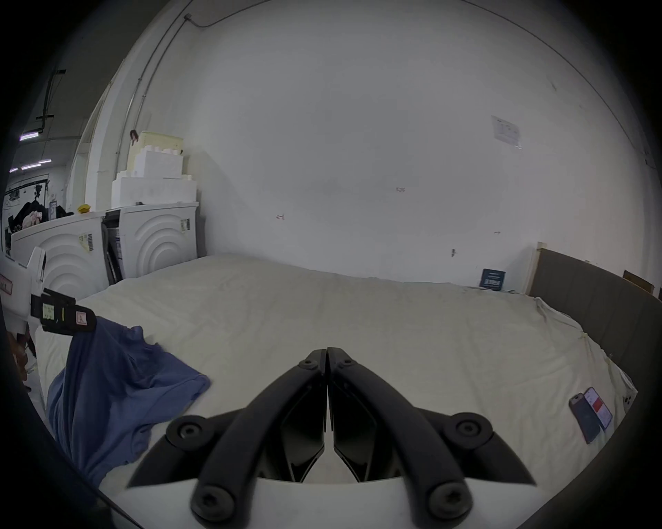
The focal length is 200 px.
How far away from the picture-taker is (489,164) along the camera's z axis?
75.7 cm

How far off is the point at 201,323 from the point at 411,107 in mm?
1317

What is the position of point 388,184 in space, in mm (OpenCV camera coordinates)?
(290, -413, 920)

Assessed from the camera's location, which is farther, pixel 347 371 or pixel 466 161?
pixel 466 161

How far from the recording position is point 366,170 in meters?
0.925

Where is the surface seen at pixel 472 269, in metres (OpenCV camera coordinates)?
(0.799, 0.028, 0.922)

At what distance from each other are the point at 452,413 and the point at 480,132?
4.186 ft

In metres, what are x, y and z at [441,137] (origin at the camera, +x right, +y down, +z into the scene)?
(0.580, -0.671, 0.788)

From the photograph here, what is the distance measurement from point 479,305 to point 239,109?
176.3cm

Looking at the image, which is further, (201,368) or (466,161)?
(466,161)

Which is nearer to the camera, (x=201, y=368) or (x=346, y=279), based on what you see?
(x=201, y=368)

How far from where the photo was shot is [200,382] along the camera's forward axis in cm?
26.6

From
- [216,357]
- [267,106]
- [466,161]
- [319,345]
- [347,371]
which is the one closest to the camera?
[347,371]

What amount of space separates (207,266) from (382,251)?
910 mm

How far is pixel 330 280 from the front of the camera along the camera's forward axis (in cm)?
88.1

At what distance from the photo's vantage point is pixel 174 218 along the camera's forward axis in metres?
0.902

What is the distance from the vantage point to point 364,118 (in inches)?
33.33

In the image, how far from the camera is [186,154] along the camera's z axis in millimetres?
1118

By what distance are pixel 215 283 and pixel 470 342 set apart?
35.33 inches

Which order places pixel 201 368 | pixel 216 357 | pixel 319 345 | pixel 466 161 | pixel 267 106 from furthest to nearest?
pixel 267 106 > pixel 466 161 > pixel 319 345 > pixel 216 357 > pixel 201 368

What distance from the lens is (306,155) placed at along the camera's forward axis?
0.964 m

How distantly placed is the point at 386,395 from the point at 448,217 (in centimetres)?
106.5

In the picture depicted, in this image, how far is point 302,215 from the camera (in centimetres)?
105.2
